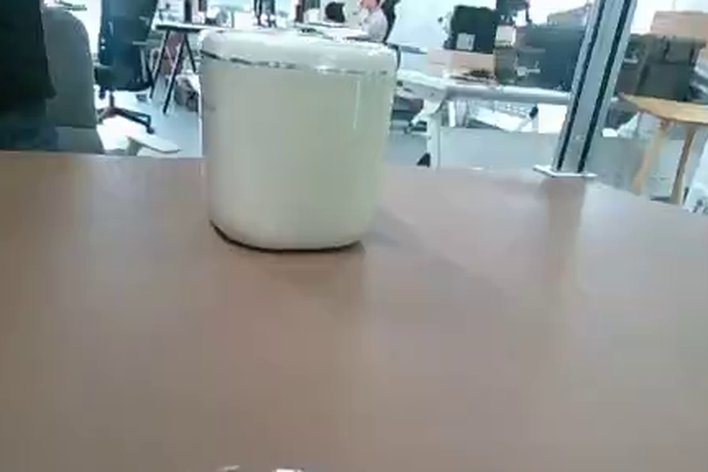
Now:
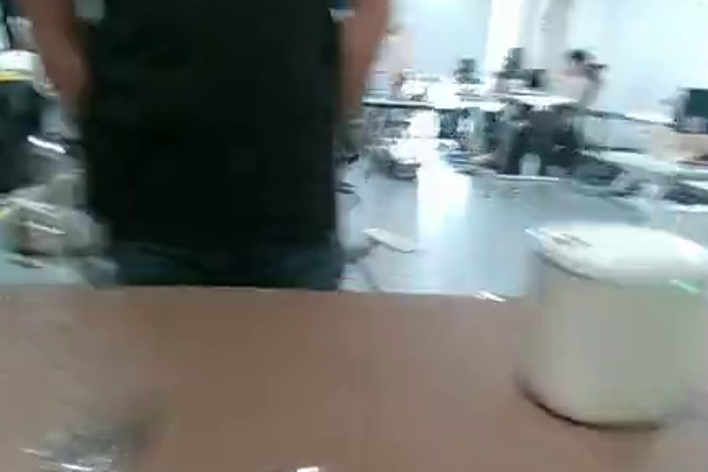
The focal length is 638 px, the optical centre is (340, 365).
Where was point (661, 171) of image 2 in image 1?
[434, 86]
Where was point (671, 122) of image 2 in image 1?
[445, 40]
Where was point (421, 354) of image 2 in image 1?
[106, 200]
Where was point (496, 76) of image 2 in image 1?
[297, 8]
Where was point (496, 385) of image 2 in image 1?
[185, 224]
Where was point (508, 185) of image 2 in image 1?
hidden
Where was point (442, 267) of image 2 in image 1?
hidden
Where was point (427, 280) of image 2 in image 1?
hidden
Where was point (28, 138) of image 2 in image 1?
out of view
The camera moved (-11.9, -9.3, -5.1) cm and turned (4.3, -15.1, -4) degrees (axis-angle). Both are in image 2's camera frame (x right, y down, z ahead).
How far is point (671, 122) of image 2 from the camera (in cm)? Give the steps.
Same point in image 1: (445, 40)
Lens distortion: small
Without the rotation = (445, 40) rotated by (-4.3, 15.1, 4) degrees = (645, 88)
Parallax in y = 88 - 122 = -34 px
Pixels from centre = 88 - 365 = -277 px
Depth = (focal length × move down - pixels from centre × move ahead) / parallax = (638 × (-9.3) - (-277) × (-5.1)) / (-34) = (-5933.4 - 1412.7) / (-34) = -7346.1 / (-34) = 216.1 cm
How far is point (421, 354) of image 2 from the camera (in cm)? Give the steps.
Same point in image 1: (106, 200)
Lens distortion: small
Without the rotation = (106, 200) rotated by (-4.3, 15.1, 4) degrees = (295, 249)
Parallax in x = 295 - 421 = -126 px
Pixels from centre = 295 - 340 = -45 px
Depth = (focal length × move right - pixels from centre × move ahead) / parallax = (638 × (-11.9) - (-45) × (-5.1)) / (-126) = (-7592.2 - 229.5) / (-126) = -7821.7 / (-126) = 62.1 cm
